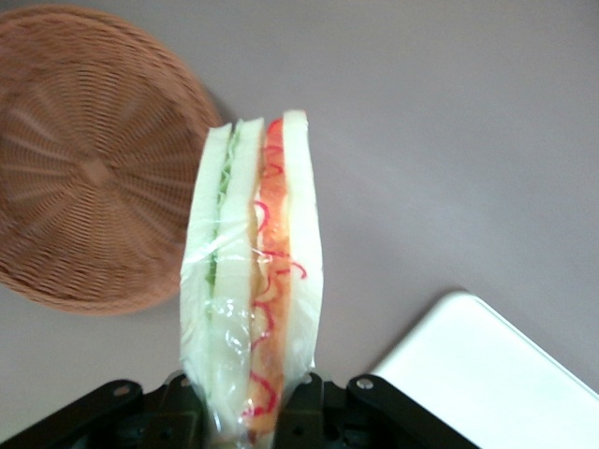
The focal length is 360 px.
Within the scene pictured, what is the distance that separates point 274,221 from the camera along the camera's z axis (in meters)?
0.118

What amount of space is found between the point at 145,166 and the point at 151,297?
0.451 feet

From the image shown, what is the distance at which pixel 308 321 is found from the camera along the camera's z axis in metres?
0.113

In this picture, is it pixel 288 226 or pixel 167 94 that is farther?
pixel 167 94

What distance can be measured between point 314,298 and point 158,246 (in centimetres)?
33.1

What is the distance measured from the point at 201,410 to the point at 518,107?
42.4cm

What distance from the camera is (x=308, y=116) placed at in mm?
385

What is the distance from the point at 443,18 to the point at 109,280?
44.8cm

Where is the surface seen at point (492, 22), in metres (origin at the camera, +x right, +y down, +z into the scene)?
(0.194, -0.210, 0.366)

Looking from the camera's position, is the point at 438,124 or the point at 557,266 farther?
the point at 557,266

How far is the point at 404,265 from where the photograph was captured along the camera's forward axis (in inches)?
16.76

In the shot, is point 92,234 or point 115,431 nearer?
point 115,431

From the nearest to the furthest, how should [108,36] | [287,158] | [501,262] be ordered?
[287,158] → [108,36] → [501,262]

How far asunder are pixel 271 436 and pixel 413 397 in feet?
1.392

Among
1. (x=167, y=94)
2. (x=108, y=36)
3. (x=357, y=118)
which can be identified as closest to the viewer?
(x=108, y=36)

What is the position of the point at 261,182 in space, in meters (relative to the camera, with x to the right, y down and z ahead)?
(-0.014, -0.016, 0.125)

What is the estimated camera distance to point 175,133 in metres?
0.375

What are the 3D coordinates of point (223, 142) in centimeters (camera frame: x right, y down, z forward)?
(-3.0, -3.3, 13.9)

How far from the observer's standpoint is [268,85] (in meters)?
0.377

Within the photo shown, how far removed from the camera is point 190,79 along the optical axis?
1.063ft

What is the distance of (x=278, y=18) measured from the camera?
363 mm

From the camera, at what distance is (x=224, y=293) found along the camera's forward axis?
0.109m

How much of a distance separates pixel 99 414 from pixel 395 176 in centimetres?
35.9
